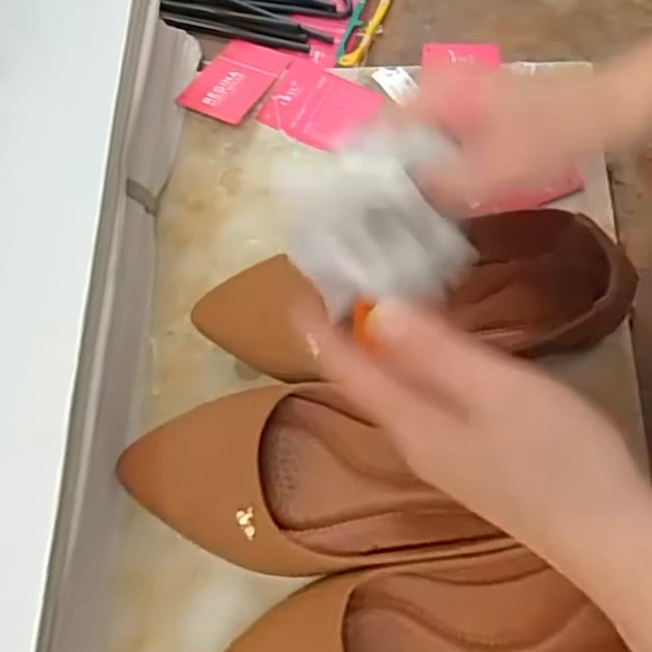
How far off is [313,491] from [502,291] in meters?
0.15

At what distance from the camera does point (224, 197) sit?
0.46 metres

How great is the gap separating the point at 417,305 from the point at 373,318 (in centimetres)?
1.8

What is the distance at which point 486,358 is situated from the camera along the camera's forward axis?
258 millimetres

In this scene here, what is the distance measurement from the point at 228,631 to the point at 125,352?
15.6 centimetres

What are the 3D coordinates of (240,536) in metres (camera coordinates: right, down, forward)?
(-0.039, 0.094, 0.376)

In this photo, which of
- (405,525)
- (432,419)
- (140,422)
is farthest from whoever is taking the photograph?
(140,422)

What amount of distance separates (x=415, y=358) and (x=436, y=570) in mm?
158

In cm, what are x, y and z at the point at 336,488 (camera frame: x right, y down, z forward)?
(0.8, 7.9, 39.8)

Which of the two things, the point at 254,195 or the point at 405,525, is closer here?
the point at 405,525

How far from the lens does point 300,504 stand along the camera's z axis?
1.315ft

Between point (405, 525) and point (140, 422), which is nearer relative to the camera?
point (405, 525)

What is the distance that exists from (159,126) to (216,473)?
218 mm

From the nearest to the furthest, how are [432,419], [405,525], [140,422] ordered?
[432,419]
[405,525]
[140,422]

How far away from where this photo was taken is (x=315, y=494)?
0.40 meters

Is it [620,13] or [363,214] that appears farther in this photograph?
[620,13]

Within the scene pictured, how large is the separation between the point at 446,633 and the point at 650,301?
0.674ft

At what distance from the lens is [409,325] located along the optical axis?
26.7 cm

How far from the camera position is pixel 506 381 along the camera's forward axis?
254 mm

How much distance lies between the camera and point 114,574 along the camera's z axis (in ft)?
1.37

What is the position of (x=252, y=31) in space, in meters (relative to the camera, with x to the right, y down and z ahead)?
(-0.056, -0.219, 0.484)

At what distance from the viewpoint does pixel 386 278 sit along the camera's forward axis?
0.29 metres

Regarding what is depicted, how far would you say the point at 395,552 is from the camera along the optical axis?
1.257 ft
